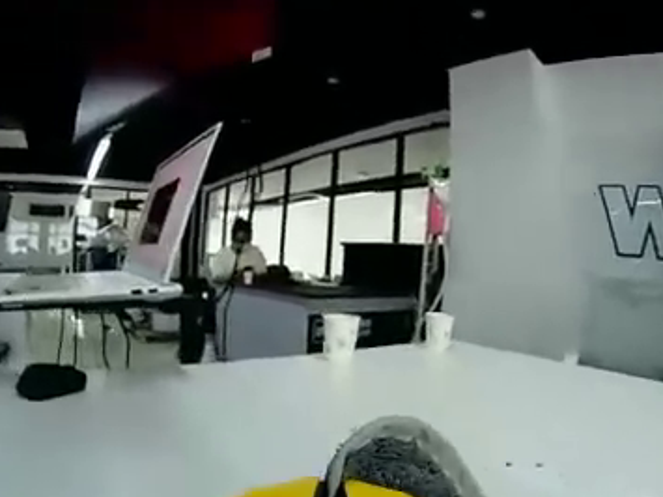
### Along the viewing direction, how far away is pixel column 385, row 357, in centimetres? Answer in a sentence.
Along the camera's viewing axis, pixel column 385, row 357 is 77 centimetres out.

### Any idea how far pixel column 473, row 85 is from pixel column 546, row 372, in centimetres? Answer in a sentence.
The distance separating pixel column 473, row 85 and pixel column 546, row 372 is roughly 250 centimetres.

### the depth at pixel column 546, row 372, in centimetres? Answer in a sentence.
Relative to the camera, pixel column 546, row 372 sits at a depth of 69 centimetres.

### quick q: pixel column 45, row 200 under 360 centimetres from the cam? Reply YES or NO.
NO

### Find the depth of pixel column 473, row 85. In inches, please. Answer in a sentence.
From the viewpoint of this photo, pixel column 473, row 85 is 103 inches away.

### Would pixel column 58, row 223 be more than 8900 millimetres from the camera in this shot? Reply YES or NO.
NO

